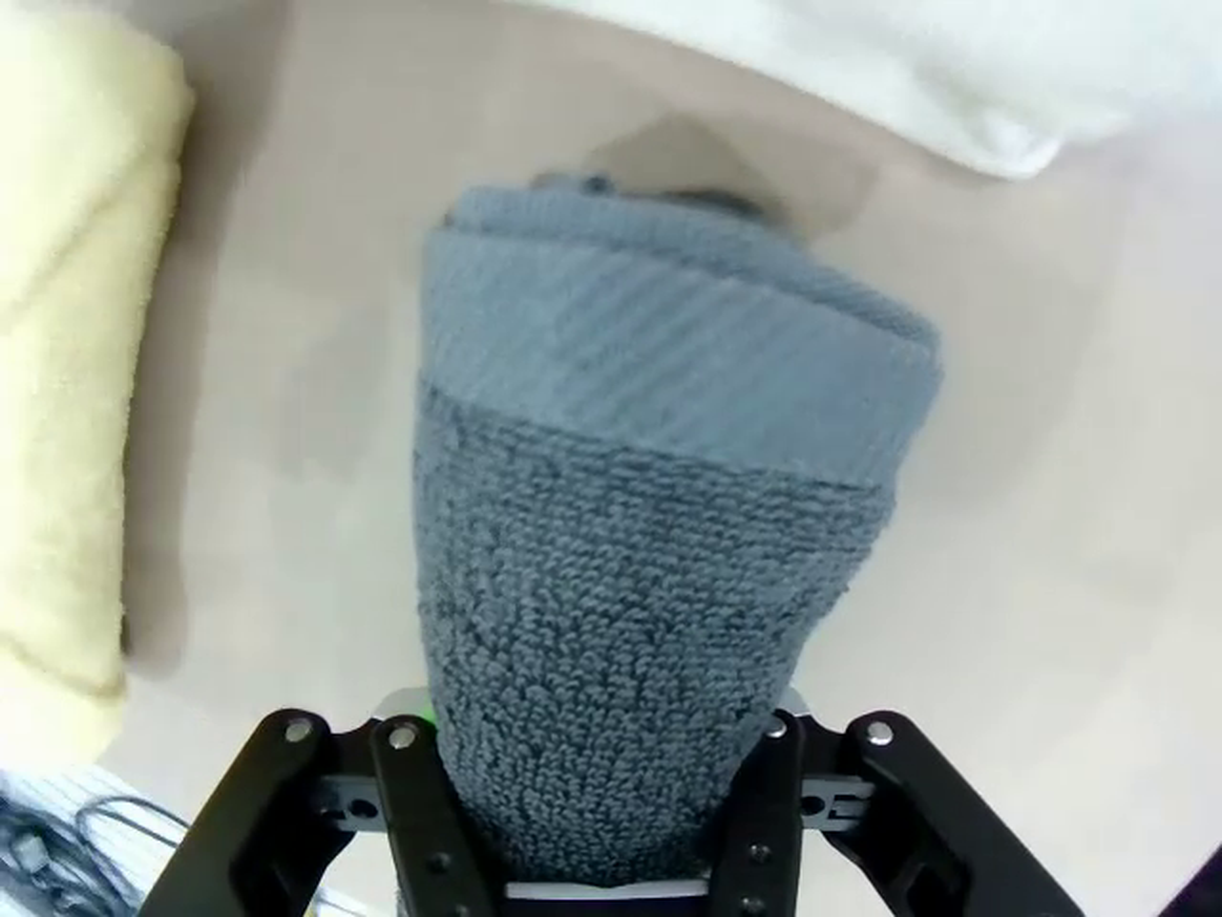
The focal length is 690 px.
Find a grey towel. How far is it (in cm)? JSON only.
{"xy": [673, 411], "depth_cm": 7.8}
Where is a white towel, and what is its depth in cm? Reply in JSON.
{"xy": [990, 85], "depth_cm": 11.6}
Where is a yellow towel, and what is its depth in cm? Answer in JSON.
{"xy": [96, 96], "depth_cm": 10.2}
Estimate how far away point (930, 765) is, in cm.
9.3
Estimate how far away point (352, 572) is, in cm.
18.0
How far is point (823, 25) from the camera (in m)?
0.12
